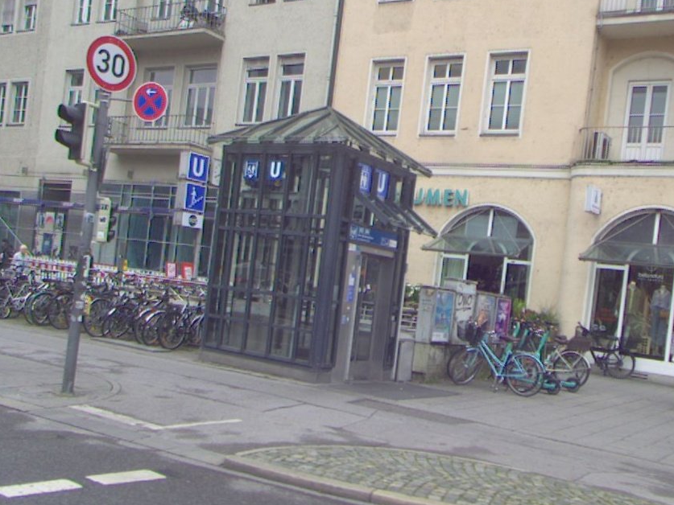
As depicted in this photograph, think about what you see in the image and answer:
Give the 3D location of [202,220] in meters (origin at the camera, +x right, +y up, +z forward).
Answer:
(-3.64, 0.81, 22.25)

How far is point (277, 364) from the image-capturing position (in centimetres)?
1217

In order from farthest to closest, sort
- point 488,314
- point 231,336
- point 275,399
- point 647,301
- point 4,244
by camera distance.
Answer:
point 4,244
point 647,301
point 488,314
point 231,336
point 275,399

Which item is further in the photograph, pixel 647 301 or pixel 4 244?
pixel 4 244

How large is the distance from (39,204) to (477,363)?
23494 millimetres

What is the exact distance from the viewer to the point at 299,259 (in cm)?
1239

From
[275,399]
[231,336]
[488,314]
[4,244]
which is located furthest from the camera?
[4,244]

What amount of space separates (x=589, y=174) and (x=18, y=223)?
966 inches

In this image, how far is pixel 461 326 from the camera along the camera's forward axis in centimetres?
1398

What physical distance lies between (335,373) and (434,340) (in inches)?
94.1

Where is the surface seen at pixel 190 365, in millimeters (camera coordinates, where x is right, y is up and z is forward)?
(-2217, -1676, 12303)

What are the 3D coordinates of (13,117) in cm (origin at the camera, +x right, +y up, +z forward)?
(-1379, 549, 3584)

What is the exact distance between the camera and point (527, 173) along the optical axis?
2122cm

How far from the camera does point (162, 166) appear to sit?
97.4 feet

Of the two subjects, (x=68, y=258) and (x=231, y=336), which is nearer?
(x=231, y=336)

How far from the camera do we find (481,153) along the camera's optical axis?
871 inches

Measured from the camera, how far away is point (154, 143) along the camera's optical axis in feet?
93.6

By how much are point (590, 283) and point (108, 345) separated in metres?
11.6

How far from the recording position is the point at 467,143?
22.4m

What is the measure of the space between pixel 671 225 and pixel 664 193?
0.76 metres

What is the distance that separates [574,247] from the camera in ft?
64.5

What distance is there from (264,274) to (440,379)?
3593 millimetres
